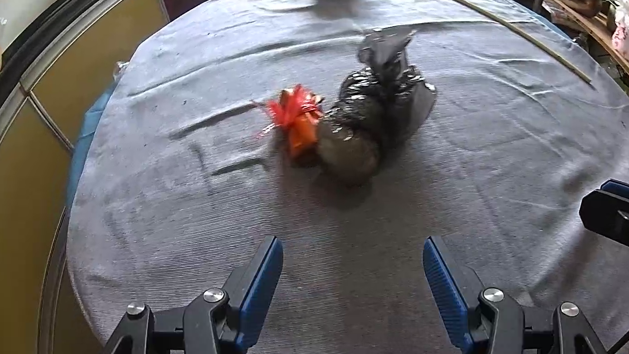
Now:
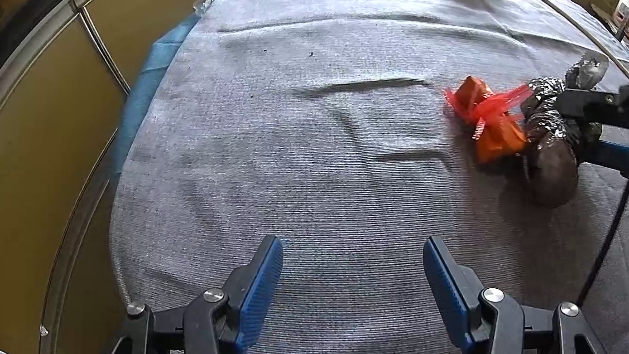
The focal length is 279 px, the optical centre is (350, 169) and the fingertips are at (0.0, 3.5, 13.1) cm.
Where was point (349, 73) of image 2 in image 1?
[207, 111]
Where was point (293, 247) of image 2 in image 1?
[163, 245]
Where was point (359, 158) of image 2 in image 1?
[203, 176]
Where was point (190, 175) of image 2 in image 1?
[109, 208]
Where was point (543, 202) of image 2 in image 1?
[345, 181]
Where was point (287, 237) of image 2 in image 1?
[159, 238]
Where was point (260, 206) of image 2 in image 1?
[145, 221]
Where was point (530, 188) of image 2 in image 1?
[332, 172]
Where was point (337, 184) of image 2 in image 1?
[188, 197]
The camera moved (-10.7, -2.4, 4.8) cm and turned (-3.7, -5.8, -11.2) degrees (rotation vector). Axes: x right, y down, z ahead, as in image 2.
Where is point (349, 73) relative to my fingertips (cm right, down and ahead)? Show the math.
In image 1: (207, 111)
Lens distortion: too large to triangulate
Estimated depth ≈ 22.0 cm
Right of the camera ≈ -0.1 cm
Down from the camera ≈ -7.9 cm
Offset = (right, down, depth) − fingertips = (-0.1, -7.9, 22.0) − (0.0, 3.5, 13.1) = (-0.1, -11.4, 8.9) cm
Would closing now pinch that exact spot? no
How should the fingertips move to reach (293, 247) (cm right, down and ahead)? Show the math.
In image 1: (163, 245)
Lens distortion: too large to triangulate
Estimated depth ≈ 14.7 cm
Right of the camera ≈ -3.1 cm
Down from the camera ≈ 4.3 cm
Offset = (right, down, depth) − fingertips = (-3.1, 4.3, 14.7) − (0.0, 3.5, 13.1) = (-3.1, 0.8, 1.6) cm
Would closing now pinch that exact spot? maybe
